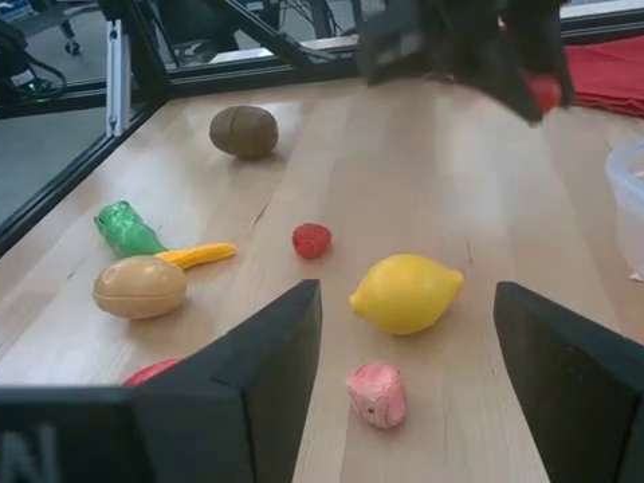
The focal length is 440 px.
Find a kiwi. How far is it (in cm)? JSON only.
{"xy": [244, 129], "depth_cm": 41.5}
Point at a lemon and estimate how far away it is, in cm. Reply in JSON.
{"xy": [407, 294], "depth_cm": 22.6}
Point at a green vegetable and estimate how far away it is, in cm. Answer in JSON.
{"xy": [130, 228], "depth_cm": 32.8}
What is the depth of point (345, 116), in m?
0.48
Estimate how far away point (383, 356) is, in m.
0.24
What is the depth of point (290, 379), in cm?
7.9
